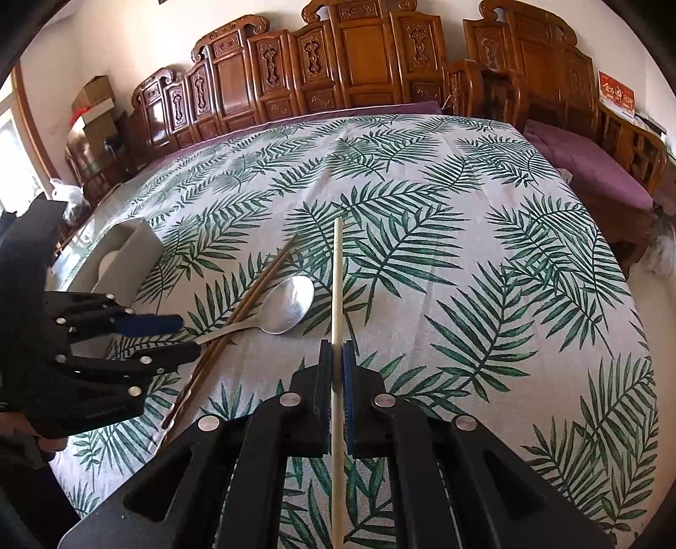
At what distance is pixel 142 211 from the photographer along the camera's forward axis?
0.42 m

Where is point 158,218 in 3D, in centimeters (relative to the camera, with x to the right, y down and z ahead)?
(-31.5, -11.9, 37.1)

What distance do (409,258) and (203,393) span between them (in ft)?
0.62

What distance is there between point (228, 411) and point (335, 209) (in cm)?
21.2

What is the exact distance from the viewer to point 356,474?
113 mm

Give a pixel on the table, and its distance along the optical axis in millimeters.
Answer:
[465,236], 207 millimeters

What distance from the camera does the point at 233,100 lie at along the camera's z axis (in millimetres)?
1054

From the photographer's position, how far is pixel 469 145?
0.33m

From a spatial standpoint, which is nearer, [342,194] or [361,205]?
[361,205]

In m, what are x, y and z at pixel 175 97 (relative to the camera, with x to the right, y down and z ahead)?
(-1.006, -1.175, 1.073)

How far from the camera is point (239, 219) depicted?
0.28 m

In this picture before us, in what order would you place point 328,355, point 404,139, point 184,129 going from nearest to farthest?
point 328,355 → point 404,139 → point 184,129

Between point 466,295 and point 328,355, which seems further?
point 466,295

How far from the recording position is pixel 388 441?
2.60 inches

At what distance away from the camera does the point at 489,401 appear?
12.3cm

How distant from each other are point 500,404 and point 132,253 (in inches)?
14.67

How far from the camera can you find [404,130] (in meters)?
0.40

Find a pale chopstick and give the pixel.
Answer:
[336,270]

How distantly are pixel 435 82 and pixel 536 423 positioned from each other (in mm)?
1212
